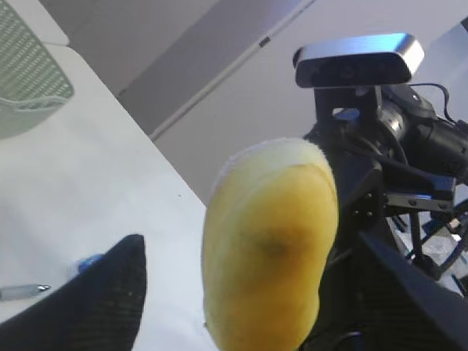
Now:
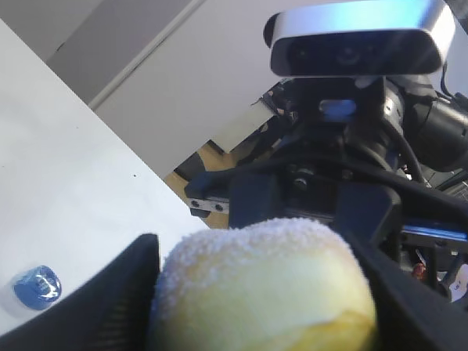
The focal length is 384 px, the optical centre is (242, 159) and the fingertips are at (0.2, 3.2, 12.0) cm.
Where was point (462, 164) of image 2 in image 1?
[465, 180]
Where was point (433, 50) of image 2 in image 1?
[404, 67]
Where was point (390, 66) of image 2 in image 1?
[376, 78]
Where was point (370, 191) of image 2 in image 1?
[360, 160]
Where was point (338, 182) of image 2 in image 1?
[339, 157]
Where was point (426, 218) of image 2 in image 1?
[404, 187]
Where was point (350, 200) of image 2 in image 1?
[349, 168]
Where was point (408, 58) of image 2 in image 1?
[387, 73]
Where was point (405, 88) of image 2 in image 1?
[407, 109]
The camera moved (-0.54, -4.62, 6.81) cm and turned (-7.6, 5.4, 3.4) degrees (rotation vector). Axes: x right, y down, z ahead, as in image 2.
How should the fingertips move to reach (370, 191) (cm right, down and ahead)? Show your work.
In image 1: (360, 160)
Lens distortion: small
With the camera's turn undone = (360, 160) rotated by (7.6, -5.4, -3.4) degrees = (321, 103)
Disparity in y = 103 - 191 = -88 px
Pixels from centre = 103 - 159 = -56 px
Depth = (focal length * move down - pixels from centre * move ahead) / disparity = (384 * (-4.62) - (-56) * 6.81) / (-88) = (-1774.08 - (-381.36)) / (-88) = -1392.72 / (-88) = 15.8 cm
Right of the camera = (x - centre x) * depth / focal length = (370 - 242) * 15.8 / 384 = 5.3 cm
Down from the camera = (y - centre y) * depth / focal length = (191 - 159) * 15.8 / 384 = 1.3 cm
Offset = (right, down, depth) - fingertips = (5.3, 1.3, 15.8) - (0.2, 3.2, 12.0) = (5.1, -1.9, 3.8) cm
Between the fingers? no
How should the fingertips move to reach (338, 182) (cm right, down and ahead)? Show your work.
In image 1: (339, 157)
Lens distortion: small
With the camera's turn undone = (339, 157) rotated by (7.6, -5.4, -3.4) degrees = (300, 102)
Disparity in y = 102 - 182 = -80 px
Pixels from centre = 102 - 159 = -57 px
Depth = (focal length * move down - pixels from centre * move ahead) / disparity = (384 * (-4.62) - (-57) * 6.81) / (-80) = (-1774.08 - (-388.17)) / (-80) = -1385.91 / (-80) = 17.3 cm
Right of the camera = (x - centre x) * depth / focal length = (338 - 242) * 17.3 / 384 = 4.3 cm
Down from the camera = (y - centre y) * depth / focal length = (182 - 159) * 17.3 / 384 = 1.0 cm
Offset = (right, down, depth) - fingertips = (4.3, 1.0, 17.3) - (0.2, 3.2, 12.0) = (4.1, -2.2, 5.3) cm
Between the fingers? no
